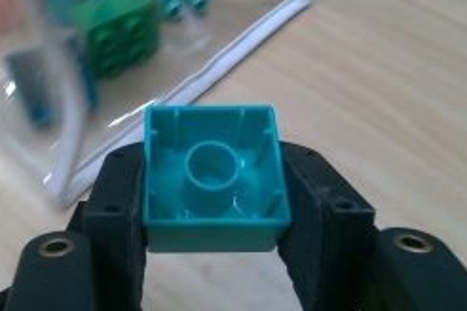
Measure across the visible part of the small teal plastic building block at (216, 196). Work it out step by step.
True span ~ 3.3 cm
Endpoints: (216, 107), (216, 251)
Span in the image = 251 - 107 = 144 px
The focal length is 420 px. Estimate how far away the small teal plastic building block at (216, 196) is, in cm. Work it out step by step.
Distance = focal length * true span / span in the image = 420 * 3.3 / 144 = 9.6 cm
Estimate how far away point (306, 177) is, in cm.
8.2
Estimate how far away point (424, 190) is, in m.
0.182
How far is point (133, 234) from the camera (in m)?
0.074
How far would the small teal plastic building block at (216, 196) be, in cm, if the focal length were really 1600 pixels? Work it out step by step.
Distance = focal length * true span / span in the image = 1600 * 3.3 / 144 = 36.7 cm
